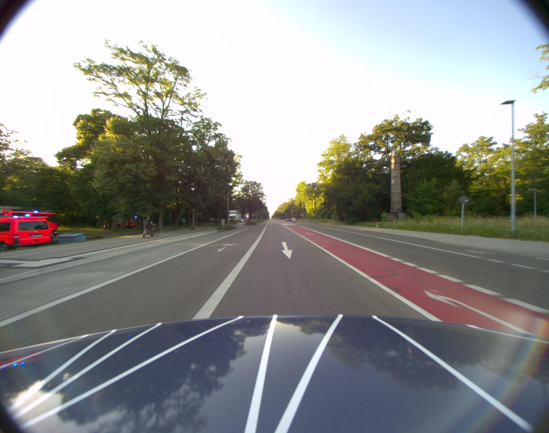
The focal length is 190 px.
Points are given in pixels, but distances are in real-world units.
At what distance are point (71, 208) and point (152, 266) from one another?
45171mm

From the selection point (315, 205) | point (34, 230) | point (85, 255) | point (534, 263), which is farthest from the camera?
point (315, 205)

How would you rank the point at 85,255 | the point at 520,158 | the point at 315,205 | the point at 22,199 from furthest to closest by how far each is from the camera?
the point at 315,205, the point at 520,158, the point at 22,199, the point at 85,255

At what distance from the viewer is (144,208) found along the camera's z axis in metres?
21.1

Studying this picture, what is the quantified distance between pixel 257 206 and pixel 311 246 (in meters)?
37.5

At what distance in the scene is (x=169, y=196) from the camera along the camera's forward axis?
2238cm

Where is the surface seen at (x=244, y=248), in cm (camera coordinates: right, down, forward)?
(-173, 166, 1067)

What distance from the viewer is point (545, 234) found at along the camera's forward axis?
419 inches

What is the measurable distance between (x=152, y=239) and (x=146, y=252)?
18.3 feet

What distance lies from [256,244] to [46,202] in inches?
1794

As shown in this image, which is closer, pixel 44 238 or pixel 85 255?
pixel 85 255

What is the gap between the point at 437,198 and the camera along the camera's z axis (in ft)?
87.6

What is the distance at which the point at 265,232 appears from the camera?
2188cm

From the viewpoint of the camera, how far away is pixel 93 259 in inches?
323

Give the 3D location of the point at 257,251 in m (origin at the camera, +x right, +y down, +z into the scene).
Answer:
(-0.87, 1.63, 9.46)

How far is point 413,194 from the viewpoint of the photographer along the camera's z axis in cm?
2888

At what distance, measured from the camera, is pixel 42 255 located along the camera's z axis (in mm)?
8865

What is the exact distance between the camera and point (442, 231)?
1668 cm

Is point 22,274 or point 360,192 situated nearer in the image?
point 22,274

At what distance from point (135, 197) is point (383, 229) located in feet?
93.8

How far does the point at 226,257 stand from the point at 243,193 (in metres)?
39.1

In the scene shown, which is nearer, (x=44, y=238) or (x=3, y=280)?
(x=3, y=280)

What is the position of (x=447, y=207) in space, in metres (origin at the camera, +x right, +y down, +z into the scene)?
(22.80, -1.55, 25.55)
